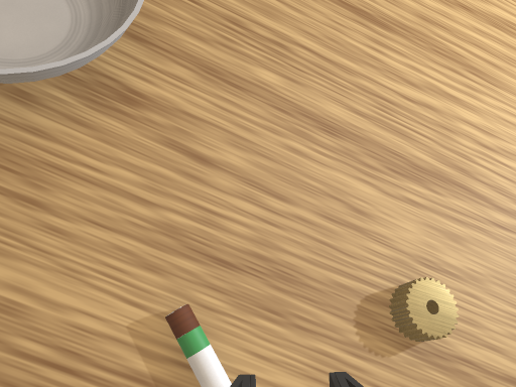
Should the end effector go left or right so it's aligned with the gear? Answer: right
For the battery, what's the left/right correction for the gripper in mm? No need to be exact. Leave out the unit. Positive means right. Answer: -44
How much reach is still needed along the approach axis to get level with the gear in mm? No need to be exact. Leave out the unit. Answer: 118
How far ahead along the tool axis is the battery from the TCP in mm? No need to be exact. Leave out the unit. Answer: 77
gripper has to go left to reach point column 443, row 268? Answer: No.
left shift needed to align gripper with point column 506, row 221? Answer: No.
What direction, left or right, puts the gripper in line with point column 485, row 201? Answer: right
